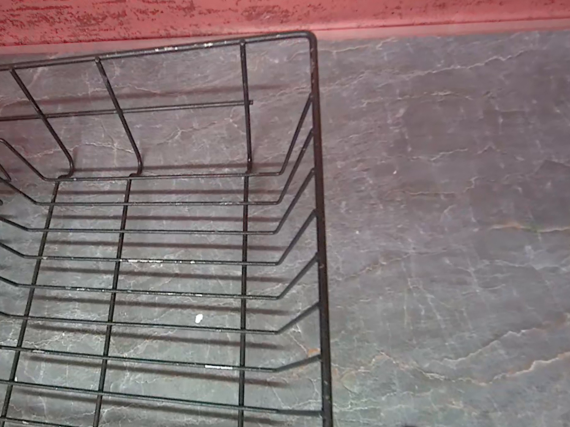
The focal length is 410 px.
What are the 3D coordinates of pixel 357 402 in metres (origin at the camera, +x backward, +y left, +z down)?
(-0.324, -0.049, 0.131)

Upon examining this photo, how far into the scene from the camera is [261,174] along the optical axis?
0.36 m

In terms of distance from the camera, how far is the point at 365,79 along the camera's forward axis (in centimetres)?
43.4

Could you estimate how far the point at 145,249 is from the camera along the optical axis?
0.36m

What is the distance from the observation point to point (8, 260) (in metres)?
0.35

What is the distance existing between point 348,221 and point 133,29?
32.6cm

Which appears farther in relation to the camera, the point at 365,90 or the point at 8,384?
the point at 365,90

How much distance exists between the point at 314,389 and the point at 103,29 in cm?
43.3

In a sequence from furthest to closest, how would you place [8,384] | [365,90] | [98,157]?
1. [365,90]
2. [98,157]
3. [8,384]

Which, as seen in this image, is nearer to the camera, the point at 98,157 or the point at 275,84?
the point at 98,157

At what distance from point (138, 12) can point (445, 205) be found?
1.201 feet

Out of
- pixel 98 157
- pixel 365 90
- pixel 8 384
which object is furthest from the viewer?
pixel 365 90

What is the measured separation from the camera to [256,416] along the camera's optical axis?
1.038 feet

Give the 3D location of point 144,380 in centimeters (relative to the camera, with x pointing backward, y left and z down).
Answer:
(-32.1, 11.6, 12.9)

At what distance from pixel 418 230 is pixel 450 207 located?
0.108ft

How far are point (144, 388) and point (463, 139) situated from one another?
0.34 meters

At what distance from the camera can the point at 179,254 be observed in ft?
1.19

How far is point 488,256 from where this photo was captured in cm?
36.9

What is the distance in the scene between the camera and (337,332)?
343 millimetres

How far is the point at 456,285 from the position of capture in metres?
0.36

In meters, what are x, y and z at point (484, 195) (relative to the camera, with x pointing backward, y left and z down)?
(-0.389, -0.156, -0.013)

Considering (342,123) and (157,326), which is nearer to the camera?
(157,326)

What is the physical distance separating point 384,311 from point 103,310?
23.5cm
